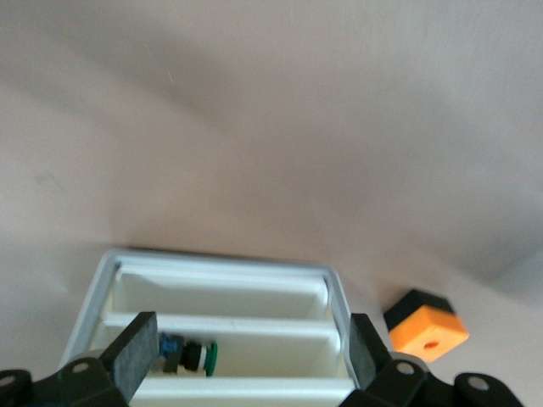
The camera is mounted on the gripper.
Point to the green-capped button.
column 191, row 355
